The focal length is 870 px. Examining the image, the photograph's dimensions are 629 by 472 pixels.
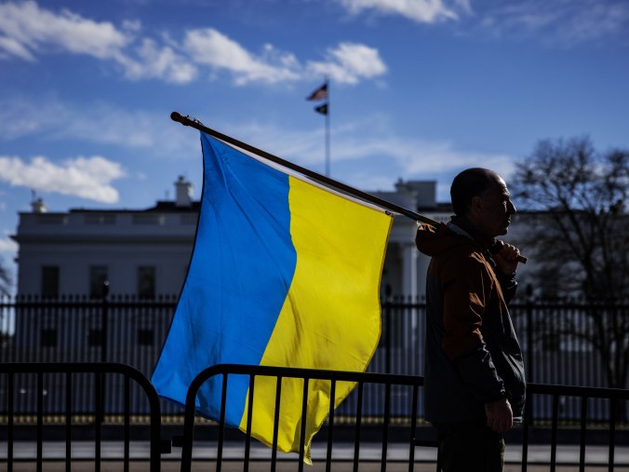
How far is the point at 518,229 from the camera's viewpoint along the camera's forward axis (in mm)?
47040

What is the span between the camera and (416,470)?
11096mm

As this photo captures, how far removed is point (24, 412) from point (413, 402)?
15704mm

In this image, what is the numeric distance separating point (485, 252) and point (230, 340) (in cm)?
166

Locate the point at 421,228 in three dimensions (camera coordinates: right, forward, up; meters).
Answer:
(0.48, 3.87, 0.03)

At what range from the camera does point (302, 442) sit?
470 centimetres

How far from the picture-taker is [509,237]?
46.7 metres

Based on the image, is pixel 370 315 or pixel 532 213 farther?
pixel 532 213

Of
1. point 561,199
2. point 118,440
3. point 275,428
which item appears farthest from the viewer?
point 561,199

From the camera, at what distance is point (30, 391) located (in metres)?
24.4

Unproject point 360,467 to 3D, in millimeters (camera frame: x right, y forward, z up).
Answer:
(592, 11166, -2978)

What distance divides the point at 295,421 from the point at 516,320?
19988 mm

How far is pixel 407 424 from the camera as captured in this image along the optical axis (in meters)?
16.9

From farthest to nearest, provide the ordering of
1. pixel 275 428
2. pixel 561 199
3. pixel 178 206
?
pixel 178 206
pixel 561 199
pixel 275 428

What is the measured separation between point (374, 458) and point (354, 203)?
8046mm

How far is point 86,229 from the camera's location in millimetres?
52933

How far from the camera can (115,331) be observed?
3518 cm

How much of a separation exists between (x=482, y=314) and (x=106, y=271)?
50.8 m

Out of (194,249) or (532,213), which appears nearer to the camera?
(194,249)

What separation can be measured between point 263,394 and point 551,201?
2852 cm

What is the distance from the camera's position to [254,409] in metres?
4.80

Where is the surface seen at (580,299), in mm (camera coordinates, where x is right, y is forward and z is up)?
(5926, 19328, -1412)
